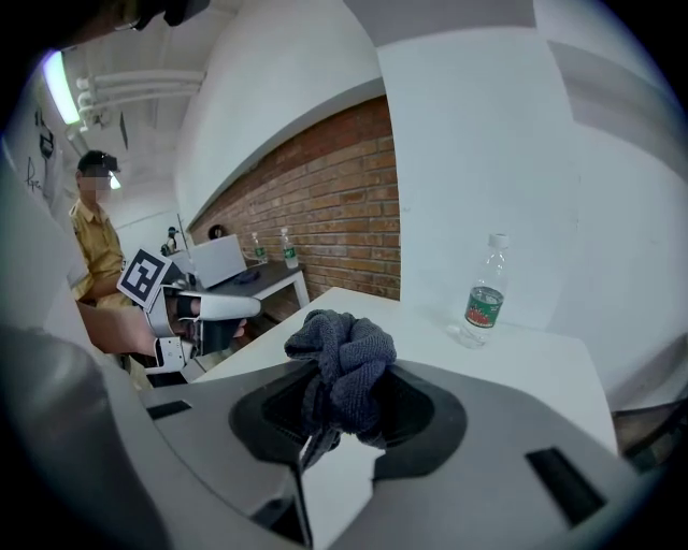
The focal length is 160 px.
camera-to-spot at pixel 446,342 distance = 30.3 centimetres
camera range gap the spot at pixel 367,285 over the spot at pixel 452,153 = 49.9 centimetres
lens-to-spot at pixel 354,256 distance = 72.9 centimetres
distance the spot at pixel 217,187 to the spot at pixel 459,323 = 171.6 centimetres
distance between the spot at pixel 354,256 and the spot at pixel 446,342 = 51.7 centimetres
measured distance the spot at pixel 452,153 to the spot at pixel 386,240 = 38.7 centimetres
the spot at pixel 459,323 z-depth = 34.1 centimetres
